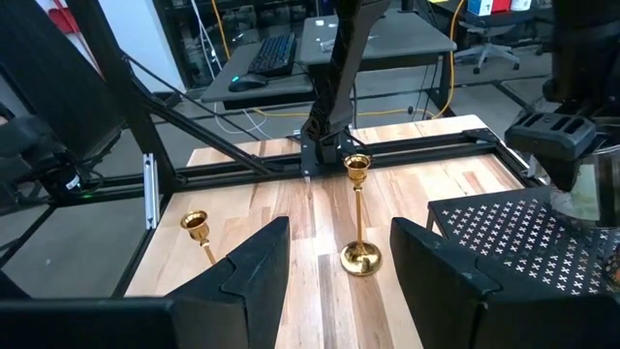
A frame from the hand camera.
Prompt: In the frame, is the brass holder at x=195, y=218 right or left of the jaws?
Response: Left.

Prompt: What camera-frame translation would place the brass candlestick at x=360, y=255 exactly where the brass holder at x=195, y=218 is (left/right, up/down, forward/back)? (in m)
Response: 0.223 m to the left, then 0.075 m up, then 0.114 m back.

